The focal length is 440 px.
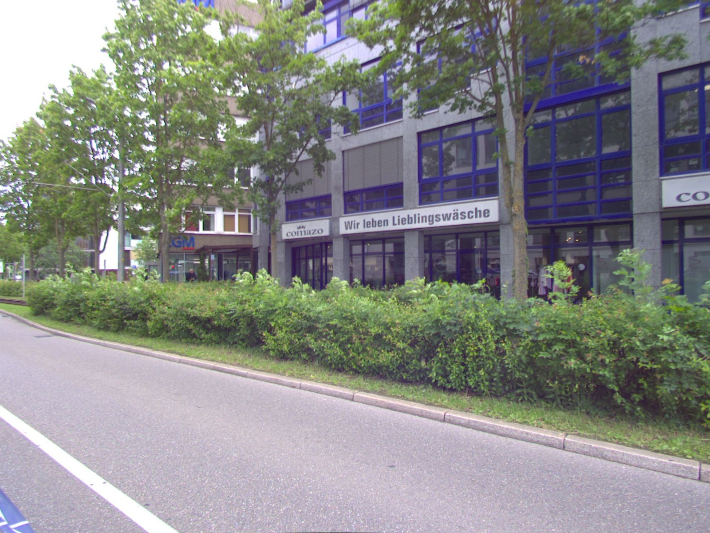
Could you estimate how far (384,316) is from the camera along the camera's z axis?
6117 mm

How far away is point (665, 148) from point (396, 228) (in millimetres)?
8554

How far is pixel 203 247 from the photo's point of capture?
102 feet

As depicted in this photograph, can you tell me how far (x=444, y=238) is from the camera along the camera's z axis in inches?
773

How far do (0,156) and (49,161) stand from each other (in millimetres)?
12861

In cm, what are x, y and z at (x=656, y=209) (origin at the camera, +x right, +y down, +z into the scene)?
(815, -149, 1239)

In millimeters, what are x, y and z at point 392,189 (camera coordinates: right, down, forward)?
(1463, -2979, 17820)

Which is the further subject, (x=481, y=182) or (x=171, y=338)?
(x=481, y=182)

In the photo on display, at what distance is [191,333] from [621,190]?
12.6 meters

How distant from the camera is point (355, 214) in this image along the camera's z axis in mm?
19031

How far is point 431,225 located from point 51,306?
1369 cm

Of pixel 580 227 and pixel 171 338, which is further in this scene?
pixel 580 227

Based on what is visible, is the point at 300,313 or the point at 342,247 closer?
the point at 300,313

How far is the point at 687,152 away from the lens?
12.1 m

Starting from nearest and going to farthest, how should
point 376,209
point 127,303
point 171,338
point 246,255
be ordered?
point 171,338, point 127,303, point 376,209, point 246,255

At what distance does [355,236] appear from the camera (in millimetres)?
18798

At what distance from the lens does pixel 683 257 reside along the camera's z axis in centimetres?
1415

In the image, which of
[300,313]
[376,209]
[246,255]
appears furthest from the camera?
[246,255]

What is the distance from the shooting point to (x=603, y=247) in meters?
15.7

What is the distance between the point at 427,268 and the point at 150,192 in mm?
16156

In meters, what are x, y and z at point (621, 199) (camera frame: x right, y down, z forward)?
(7.87, -1.93, 13.48)

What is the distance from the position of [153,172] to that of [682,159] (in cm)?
2311

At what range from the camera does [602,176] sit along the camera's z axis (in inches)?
542
